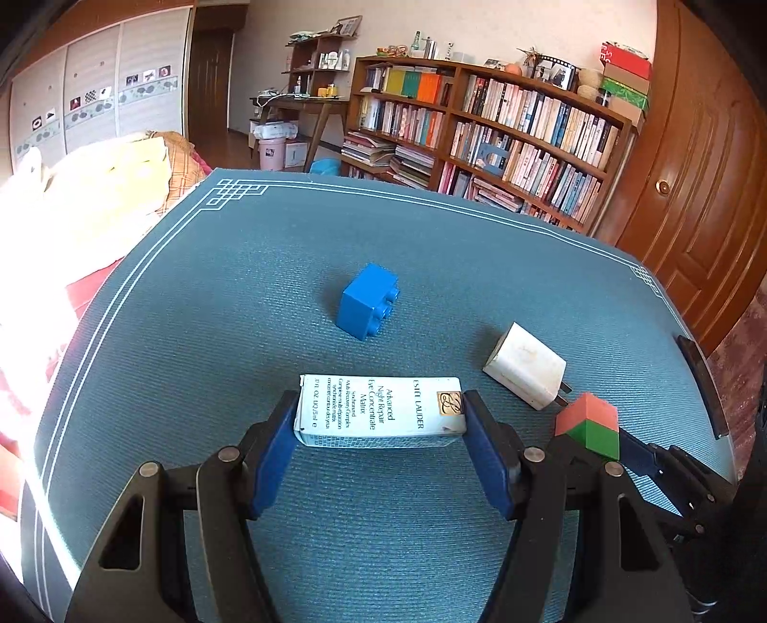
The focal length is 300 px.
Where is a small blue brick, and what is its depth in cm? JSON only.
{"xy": [368, 297], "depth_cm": 15.5}
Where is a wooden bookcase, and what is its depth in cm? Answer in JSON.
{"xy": [446, 132], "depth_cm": 122.0}
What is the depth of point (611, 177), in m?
0.742
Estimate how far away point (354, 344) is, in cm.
17.6
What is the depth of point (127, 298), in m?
0.165
